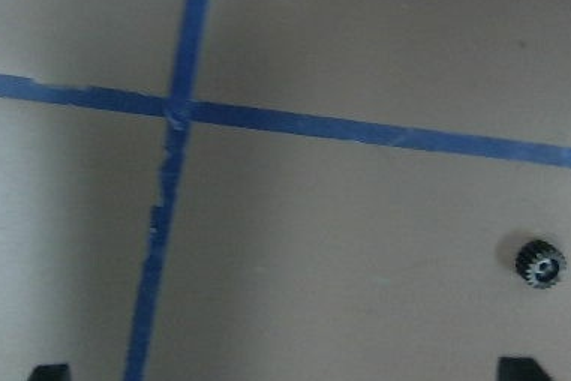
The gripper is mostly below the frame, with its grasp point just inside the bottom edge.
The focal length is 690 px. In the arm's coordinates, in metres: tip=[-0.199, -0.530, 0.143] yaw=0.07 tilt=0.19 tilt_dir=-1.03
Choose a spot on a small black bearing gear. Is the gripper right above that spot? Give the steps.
Small black bearing gear: at (540, 264)
Going straight down, the gripper lands at: (224, 165)
Offset right in the image ≈ 0.150 m
Offset up in the image ≈ -0.055 m
Image right, in the arm's axes = (cos(yaw), sin(yaw)) = (cos(0.07), sin(0.07)) = (0.998, 0.070)
Image up, in the arm's axes = (-sin(yaw), cos(yaw)) = (-0.070, 0.998)
Move = offset right · image right + offset up · image up = 0.150 · (0.998, 0.070) + (-0.055) · (-0.070, 0.998) = (0.154, -0.044) m
Target = tip + move = (-0.199, -0.530) + (0.154, -0.044) = (-0.045, -0.574) m
Length of the move = √(0.154² + (-0.044)²) = 0.160 m
Lined up (within 0.02 m)? 0.160 ≥ 0.02, so no
